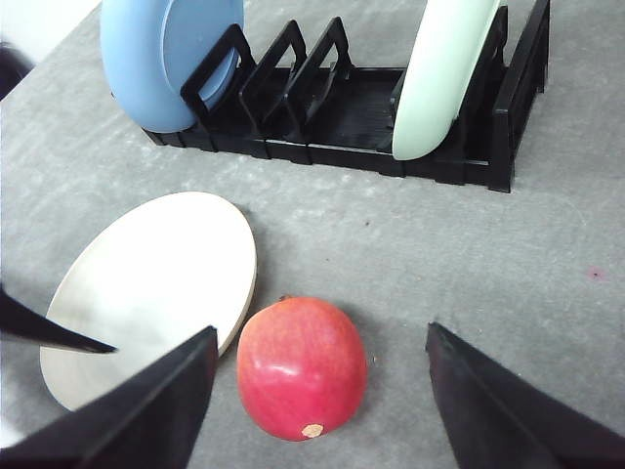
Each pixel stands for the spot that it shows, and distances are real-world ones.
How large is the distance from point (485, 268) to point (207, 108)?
0.311 m

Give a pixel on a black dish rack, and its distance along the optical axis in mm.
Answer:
(342, 108), 428 mm

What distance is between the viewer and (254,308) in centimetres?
34.5

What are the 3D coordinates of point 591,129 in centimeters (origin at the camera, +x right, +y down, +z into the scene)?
(19.7, -7.6, 32.4)

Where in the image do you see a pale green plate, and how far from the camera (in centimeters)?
[444,68], 23.0 centimeters

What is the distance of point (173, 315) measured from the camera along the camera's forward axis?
0.371 m

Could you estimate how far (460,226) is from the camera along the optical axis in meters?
0.319

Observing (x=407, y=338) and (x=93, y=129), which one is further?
(x=93, y=129)

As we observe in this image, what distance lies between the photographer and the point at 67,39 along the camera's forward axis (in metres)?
0.818

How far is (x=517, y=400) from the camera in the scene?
0.274ft

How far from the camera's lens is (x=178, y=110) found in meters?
0.427

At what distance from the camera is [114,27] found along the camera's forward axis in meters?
0.341

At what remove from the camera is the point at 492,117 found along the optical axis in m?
0.271

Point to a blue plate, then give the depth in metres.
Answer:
(167, 59), 0.384 metres

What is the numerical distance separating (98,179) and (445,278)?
425 millimetres

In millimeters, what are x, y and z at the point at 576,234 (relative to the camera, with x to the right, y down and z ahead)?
(164, 1, 286)

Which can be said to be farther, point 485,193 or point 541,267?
point 485,193

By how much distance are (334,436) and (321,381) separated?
0.064 m

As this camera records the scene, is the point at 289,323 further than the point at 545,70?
No

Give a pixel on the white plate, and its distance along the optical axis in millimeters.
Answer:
[157,275], 403 millimeters

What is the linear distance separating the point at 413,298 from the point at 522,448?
0.228 m

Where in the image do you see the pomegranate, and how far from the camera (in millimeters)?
[301, 366], 229 millimeters
